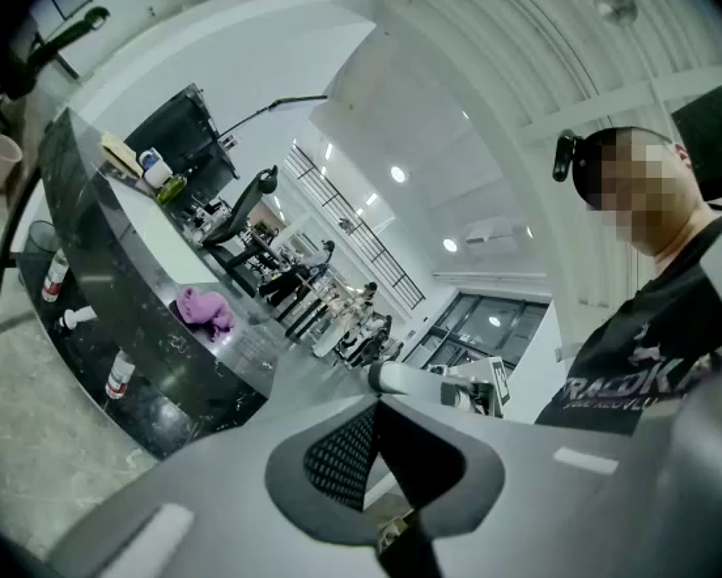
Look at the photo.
spatial distance the cloth at pixel (203, 310) to point (412, 124) (feet): 18.2
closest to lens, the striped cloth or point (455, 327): Can't see any striped cloth.
nearer the camera, point (447, 136) or point (389, 154): point (447, 136)
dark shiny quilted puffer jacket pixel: No dark shiny quilted puffer jacket in view.
